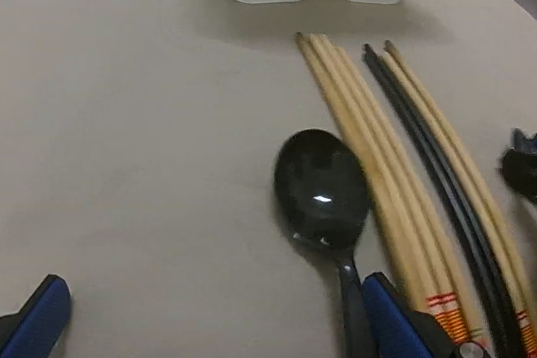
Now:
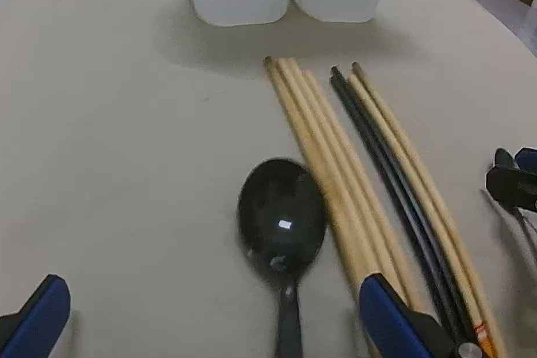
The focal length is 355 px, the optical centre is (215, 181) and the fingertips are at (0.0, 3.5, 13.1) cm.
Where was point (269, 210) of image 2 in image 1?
[304, 183]
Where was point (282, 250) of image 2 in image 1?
[322, 224]
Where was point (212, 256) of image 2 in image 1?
[237, 235]
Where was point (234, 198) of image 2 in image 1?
[268, 170]
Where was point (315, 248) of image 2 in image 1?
[359, 222]
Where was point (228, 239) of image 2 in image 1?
[260, 214]
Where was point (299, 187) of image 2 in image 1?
[335, 161]
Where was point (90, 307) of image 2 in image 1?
[96, 296]
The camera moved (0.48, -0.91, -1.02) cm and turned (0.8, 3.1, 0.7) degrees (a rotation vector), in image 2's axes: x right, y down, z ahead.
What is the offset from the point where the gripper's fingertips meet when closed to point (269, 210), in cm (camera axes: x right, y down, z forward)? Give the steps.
Same point in image 1: (304, 183)
Lens distortion: small
With the camera's turn undone = (304, 183) rotated by (-0.8, -3.1, -0.7) degrees = (284, 187)
Disparity in y = 187 - 210 = -23 px
Pixels from centre = 187 - 181 = 6 px
Depth = (focal length * move down - pixels from centre * move ahead) / disparity = (355 * (-0.91) - 6 * (-1.02)) / (-23) = (-323.05 - (-6.12)) / (-23) = -316.93 / (-23) = 13.8 cm
Right of the camera = (x - centre x) * depth / focal length = (269 - 215) * 13.8 / 355 = 2.1 cm
Down from the camera = (y - centre y) * depth / focal length = (210 - 181) * 13.8 / 355 = 1.1 cm
Offset = (right, down, depth) - fingertips = (2.1, 1.1, 13.8) - (0.0, 3.5, 13.1) = (2.1, -2.4, 0.7) cm
Between the fingers? no
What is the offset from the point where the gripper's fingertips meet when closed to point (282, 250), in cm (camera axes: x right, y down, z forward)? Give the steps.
Same point in image 1: (322, 224)
Lens distortion: small
With the camera's turn undone = (322, 224) rotated by (-0.8, -3.1, -0.7) degrees = (302, 227)
Disparity in y = 227 - 250 = -23 px
Pixels from centre = 227 - 181 = 46 px
Depth = (focal length * move down - pixels from centre * move ahead) / disparity = (355 * (-0.91) - 46 * (-1.02)) / (-23) = (-323.05 - (-46.92)) / (-23) = -276.13 / (-23) = 12.0 cm
Right of the camera = (x - centre x) * depth / focal length = (282 - 215) * 12.0 / 355 = 2.3 cm
Down from the camera = (y - centre y) * depth / focal length = (250 - 181) * 12.0 / 355 = 2.3 cm
Offset = (right, down, depth) - fingertips = (2.3, 2.3, 12.0) - (0.0, 3.5, 13.1) = (2.3, -1.2, -1.1) cm
Between the fingers? maybe
